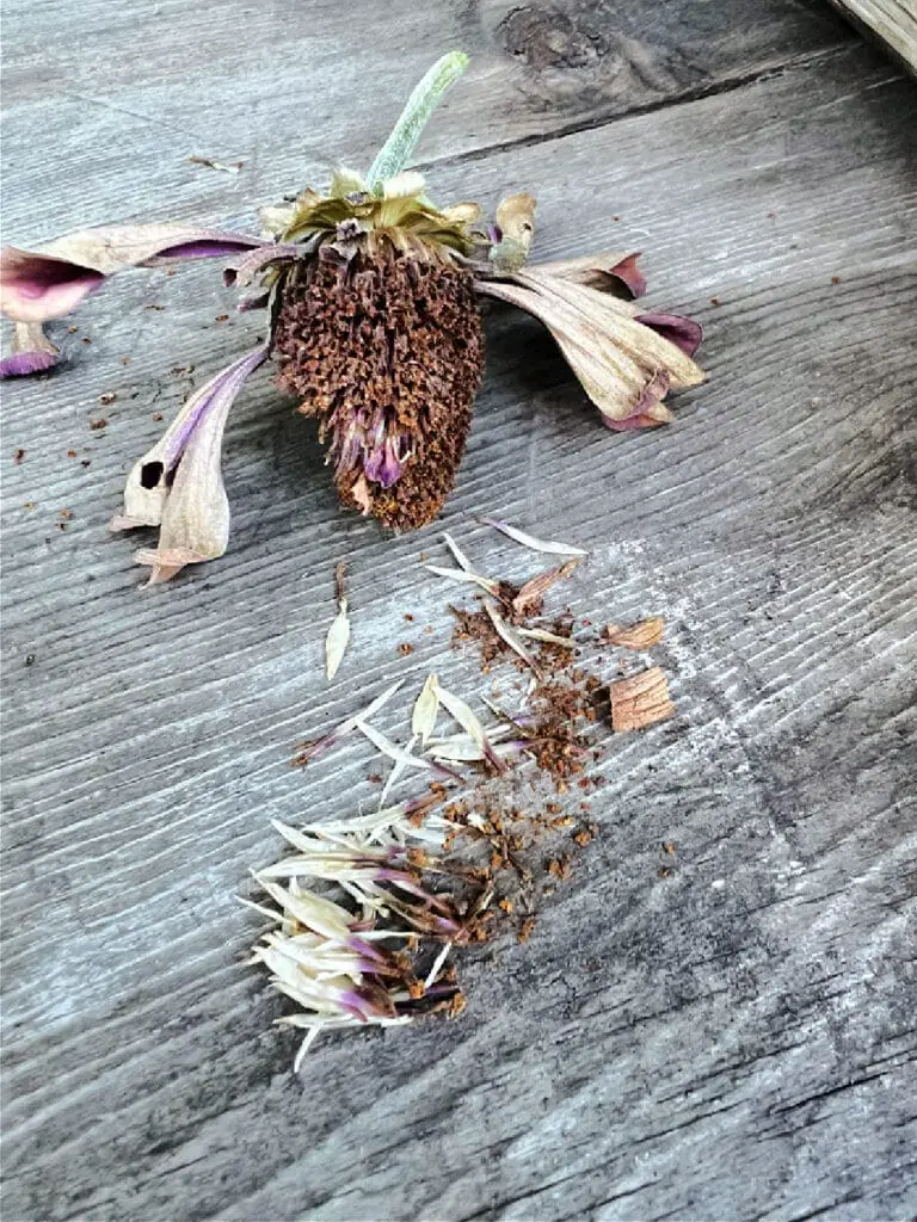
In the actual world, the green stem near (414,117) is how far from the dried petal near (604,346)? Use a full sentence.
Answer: The green stem near (414,117) and the dried petal near (604,346) are 1.2 inches apart.
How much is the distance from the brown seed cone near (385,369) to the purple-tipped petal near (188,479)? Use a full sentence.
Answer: A straight line from the brown seed cone near (385,369) to the purple-tipped petal near (188,479) would be 0.9 inches long.
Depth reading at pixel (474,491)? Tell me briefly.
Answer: The scene depth at pixel (474,491) is 7.3 inches.
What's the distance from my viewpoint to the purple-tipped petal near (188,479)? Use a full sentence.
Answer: The camera is separated from the purple-tipped petal near (188,479) by 6.9 inches.
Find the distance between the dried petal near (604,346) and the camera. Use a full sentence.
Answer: Relative to the camera, the dried petal near (604,346) sits at a depth of 7.2 inches.
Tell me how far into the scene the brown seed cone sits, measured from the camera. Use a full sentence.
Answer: Looking through the camera, the brown seed cone is about 6.7 inches away.
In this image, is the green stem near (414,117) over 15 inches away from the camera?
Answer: no
